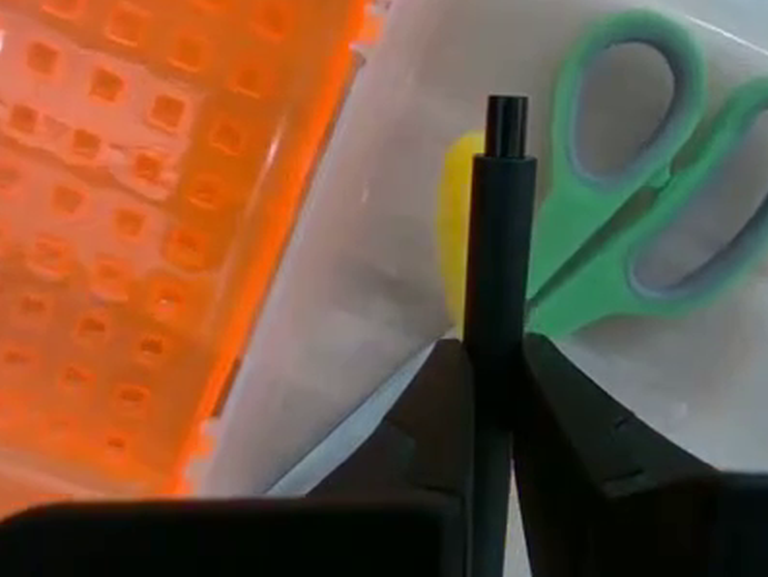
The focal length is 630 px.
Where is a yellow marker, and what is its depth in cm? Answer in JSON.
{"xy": [445, 217], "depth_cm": 17.5}
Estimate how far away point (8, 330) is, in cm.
18.2
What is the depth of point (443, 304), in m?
0.179
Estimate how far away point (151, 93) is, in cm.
17.3
